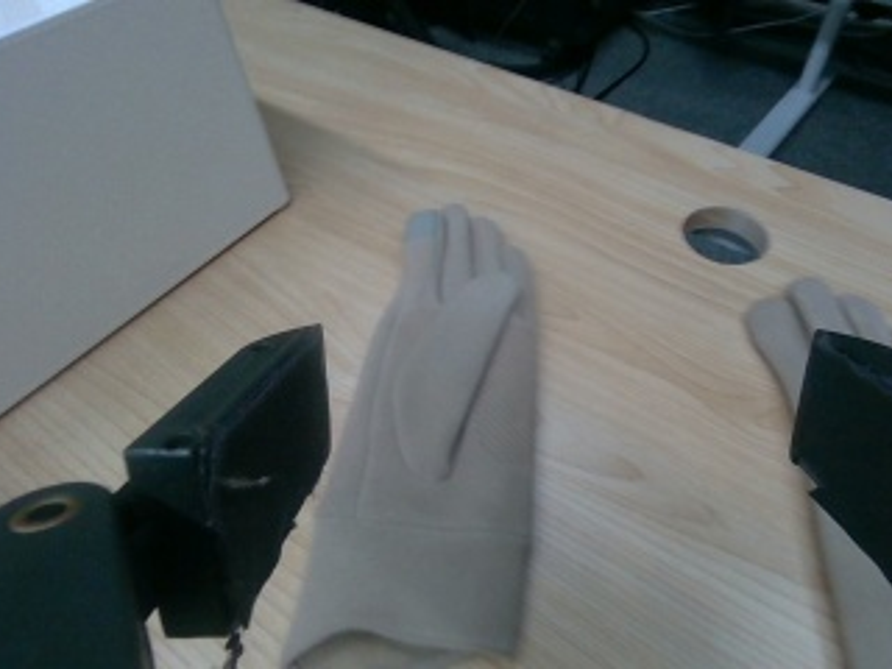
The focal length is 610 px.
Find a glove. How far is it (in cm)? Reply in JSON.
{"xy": [413, 589], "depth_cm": 23.5}
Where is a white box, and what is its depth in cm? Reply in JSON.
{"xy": [96, 174], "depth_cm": 27.2}
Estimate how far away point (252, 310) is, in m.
0.33
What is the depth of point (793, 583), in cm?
23.3
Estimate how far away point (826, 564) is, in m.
0.23
